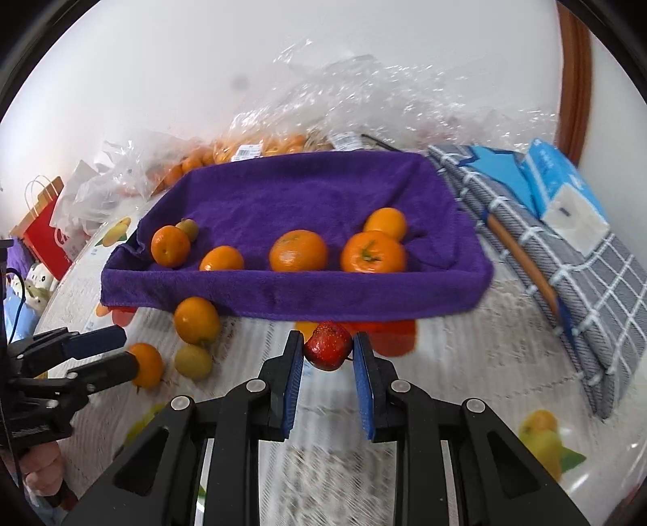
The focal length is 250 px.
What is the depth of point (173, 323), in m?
0.173
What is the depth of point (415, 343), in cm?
14.9
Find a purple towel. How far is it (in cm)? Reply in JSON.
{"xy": [283, 300], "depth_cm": 15.6}
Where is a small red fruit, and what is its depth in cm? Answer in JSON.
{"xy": [328, 352], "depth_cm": 11.1}
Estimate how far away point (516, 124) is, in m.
0.304
